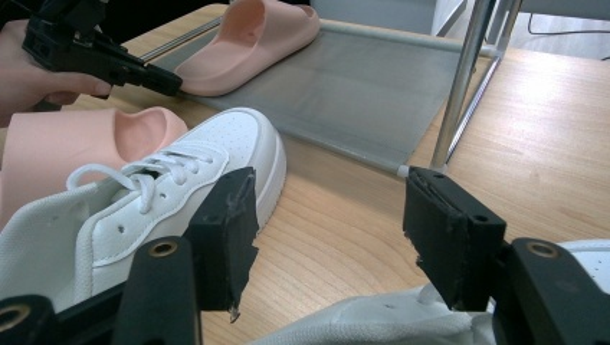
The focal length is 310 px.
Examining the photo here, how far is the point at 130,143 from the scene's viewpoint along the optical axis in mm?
302

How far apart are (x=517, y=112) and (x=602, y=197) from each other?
115 mm

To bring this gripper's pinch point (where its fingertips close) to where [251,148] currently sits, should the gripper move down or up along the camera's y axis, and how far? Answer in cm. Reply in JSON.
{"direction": "up", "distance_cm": 2.7}

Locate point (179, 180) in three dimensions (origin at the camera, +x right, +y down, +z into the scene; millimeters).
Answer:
(-73, 4, 182)

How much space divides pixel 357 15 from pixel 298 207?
175.6cm

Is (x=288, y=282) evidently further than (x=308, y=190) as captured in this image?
No

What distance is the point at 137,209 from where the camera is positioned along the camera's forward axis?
0.507ft

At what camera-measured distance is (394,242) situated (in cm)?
23.2

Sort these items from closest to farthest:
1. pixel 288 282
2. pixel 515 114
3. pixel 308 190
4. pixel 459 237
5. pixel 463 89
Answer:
pixel 459 237 → pixel 463 89 → pixel 288 282 → pixel 308 190 → pixel 515 114

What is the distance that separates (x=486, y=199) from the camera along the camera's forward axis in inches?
9.90

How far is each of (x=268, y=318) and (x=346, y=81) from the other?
0.293 metres

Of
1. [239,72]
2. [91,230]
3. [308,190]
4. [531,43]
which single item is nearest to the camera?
[91,230]

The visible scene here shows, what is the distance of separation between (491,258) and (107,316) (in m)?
0.085

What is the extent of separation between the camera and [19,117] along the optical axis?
25.2 cm

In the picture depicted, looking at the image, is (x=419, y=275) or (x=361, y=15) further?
(x=361, y=15)

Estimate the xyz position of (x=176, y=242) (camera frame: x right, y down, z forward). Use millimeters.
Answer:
(-29, 16, 70)

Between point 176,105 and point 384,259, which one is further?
point 176,105

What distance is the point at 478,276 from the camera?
73 millimetres

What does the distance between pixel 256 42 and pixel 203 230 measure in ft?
1.285

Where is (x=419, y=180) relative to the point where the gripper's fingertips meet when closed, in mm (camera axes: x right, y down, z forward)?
(25, -6, -20)

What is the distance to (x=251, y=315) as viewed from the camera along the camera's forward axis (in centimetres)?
20.6

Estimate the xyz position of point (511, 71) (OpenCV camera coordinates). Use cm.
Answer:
(25.2, -12.4, 37.5)

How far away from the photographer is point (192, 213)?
179mm

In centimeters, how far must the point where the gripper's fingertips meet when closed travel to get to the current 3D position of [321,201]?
15.5

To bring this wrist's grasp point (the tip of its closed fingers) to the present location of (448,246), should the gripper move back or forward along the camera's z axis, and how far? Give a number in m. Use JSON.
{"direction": "back", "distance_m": 0.035}

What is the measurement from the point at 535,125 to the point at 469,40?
19.1 cm

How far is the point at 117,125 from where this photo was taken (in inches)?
11.83
